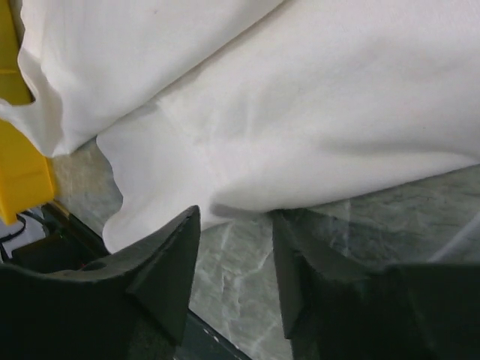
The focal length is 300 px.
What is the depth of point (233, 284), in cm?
19.8
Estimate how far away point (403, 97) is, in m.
0.10
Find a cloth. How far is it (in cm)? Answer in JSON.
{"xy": [342, 99], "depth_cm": 11.0}
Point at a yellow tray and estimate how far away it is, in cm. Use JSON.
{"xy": [27, 187], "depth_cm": 37.3}
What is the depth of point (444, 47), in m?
0.09
